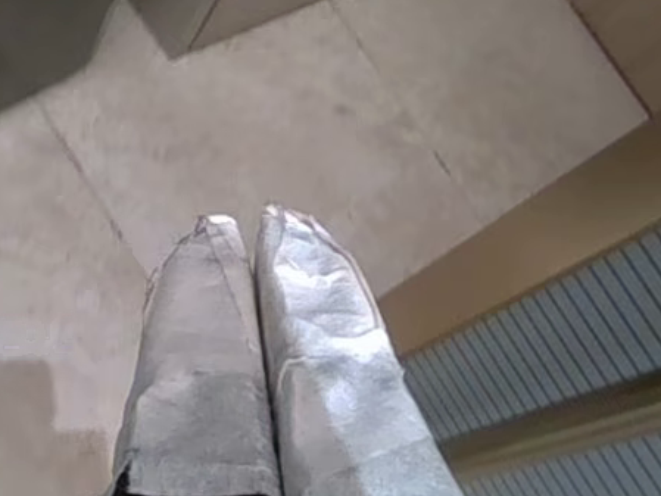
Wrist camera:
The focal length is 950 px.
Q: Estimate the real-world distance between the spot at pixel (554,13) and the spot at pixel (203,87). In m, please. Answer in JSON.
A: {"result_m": 0.490}
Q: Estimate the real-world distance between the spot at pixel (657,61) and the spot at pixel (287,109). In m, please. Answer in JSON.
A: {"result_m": 0.477}
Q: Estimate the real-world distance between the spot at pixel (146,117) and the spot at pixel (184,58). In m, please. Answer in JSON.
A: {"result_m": 0.085}
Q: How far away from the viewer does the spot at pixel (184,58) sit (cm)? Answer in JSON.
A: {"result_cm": 96.0}
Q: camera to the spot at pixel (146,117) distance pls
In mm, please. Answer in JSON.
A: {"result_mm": 915}
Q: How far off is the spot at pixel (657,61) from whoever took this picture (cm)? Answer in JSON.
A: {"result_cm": 120.1}
